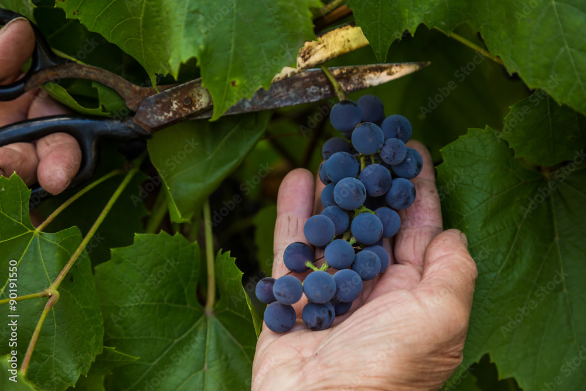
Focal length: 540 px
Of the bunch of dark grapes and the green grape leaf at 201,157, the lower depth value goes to the bunch of dark grapes.
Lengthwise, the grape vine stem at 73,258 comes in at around 13 cm.
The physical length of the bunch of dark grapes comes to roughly 12 cm.
